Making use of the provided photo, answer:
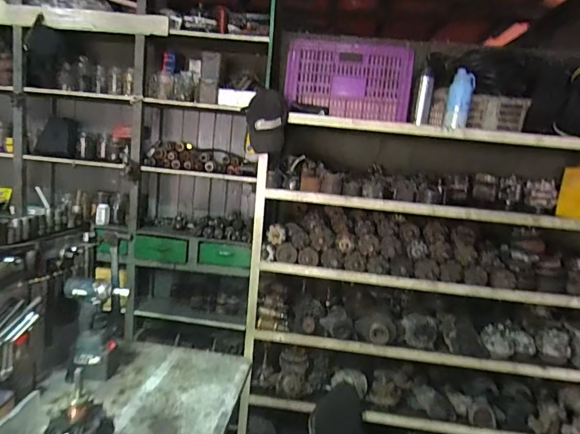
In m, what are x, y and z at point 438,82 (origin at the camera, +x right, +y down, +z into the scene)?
(0.638, -0.579, 1.742)

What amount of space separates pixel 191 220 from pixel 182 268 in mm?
333

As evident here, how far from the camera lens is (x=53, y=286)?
117.4 cm

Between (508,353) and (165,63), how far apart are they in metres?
2.183

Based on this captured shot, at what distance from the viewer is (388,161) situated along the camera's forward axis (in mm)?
2031

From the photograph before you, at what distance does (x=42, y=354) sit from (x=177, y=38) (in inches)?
62.09

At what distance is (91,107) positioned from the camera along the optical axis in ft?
7.388

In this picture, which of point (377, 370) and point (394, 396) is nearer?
point (394, 396)

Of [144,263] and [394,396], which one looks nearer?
[394,396]

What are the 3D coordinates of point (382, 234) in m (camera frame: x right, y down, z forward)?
(0.432, 0.081, 1.877)

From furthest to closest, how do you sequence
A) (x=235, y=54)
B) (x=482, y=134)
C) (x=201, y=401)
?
(x=235, y=54) → (x=482, y=134) → (x=201, y=401)

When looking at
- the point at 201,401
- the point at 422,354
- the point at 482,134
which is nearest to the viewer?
the point at 201,401

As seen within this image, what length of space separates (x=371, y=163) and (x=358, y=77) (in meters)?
0.489

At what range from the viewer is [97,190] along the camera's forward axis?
2.272 meters

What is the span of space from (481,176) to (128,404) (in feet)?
5.817

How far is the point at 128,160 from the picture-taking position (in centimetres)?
200.3

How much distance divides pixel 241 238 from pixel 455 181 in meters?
1.102

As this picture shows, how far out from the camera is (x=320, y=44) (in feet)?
5.502

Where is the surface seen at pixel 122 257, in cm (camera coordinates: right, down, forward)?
(-88.4, 21.2, 213.5)

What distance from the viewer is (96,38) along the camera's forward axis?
2129 mm

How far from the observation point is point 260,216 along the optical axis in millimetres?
1763

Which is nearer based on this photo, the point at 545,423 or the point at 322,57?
the point at 322,57

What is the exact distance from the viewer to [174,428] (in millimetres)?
1024
